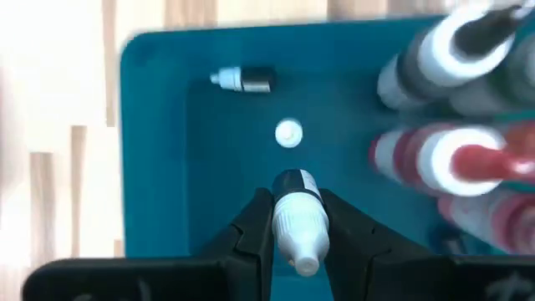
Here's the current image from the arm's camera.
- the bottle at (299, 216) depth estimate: 8.0 cm.
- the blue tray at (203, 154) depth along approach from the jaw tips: 11.4 cm.
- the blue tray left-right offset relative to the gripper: 6.4 cm to the left.
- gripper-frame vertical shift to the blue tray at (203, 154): 2.5 cm down.
